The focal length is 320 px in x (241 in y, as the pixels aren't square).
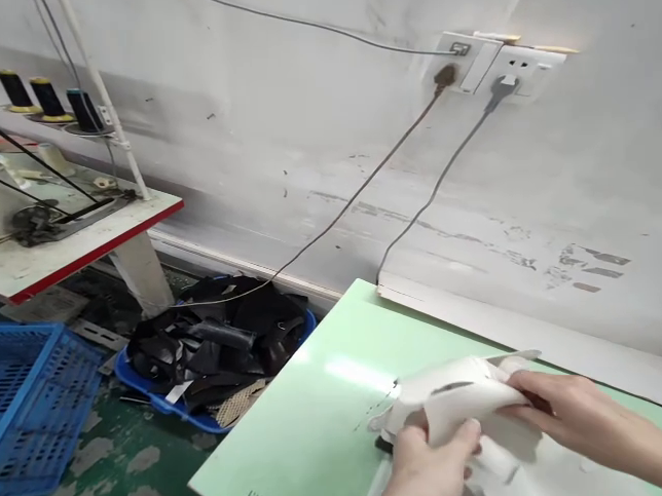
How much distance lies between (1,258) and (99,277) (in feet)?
3.121

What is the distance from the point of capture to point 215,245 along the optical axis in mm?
1262

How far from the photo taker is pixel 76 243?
0.740 metres

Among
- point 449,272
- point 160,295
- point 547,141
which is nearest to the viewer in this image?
point 547,141

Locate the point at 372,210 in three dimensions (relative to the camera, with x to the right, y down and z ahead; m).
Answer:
(0.104, -0.131, 0.831)

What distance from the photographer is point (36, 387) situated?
85.2 cm

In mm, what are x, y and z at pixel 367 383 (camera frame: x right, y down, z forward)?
(63, 327, 614)

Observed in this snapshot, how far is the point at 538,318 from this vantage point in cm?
99.2

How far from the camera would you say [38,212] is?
73.1cm

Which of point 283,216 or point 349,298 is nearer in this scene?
point 349,298

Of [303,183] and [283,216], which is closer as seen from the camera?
[303,183]

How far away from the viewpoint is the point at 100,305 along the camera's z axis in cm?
146.8

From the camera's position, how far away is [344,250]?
3.307 feet

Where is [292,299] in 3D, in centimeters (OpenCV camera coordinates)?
(-16.5, 28.6, 136.7)

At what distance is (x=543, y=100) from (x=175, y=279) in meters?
1.632

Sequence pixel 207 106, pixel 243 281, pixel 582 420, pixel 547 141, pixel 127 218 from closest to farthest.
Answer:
1. pixel 582 420
2. pixel 547 141
3. pixel 207 106
4. pixel 127 218
5. pixel 243 281

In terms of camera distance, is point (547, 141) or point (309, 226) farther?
point (309, 226)

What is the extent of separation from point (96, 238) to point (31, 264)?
0.141 metres

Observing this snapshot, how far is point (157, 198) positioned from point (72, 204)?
0.715 ft

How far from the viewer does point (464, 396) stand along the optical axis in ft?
1.077

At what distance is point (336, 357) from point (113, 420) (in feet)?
3.512

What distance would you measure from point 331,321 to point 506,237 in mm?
483

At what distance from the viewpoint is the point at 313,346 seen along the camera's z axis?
652mm
